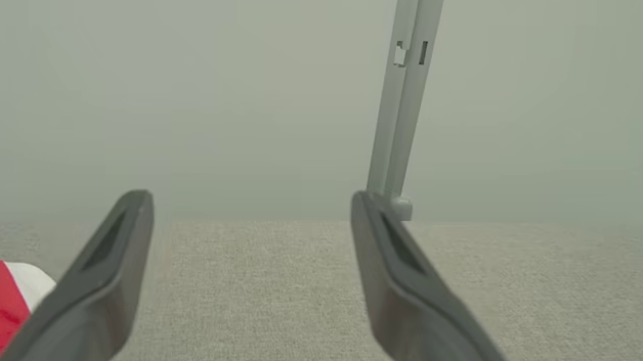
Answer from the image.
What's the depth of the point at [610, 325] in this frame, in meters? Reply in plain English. Measured from the camera, the point at [610, 325] is 0.406 meters away.
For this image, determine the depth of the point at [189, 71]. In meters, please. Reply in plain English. Seen from the camera, the point at [189, 71] lies at a depth of 0.695 meters.
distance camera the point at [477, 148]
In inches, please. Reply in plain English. The camera is separated from the point at [477, 148] by 33.9 inches.
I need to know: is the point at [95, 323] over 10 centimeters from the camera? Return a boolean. false
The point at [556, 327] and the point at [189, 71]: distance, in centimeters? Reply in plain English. The Euclidean distance from the point at [556, 327] to the point at [189, 71] measures 53.8 centimeters.
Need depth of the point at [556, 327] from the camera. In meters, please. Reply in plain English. In this image, the depth of the point at [556, 327] is roughly 0.392 meters.
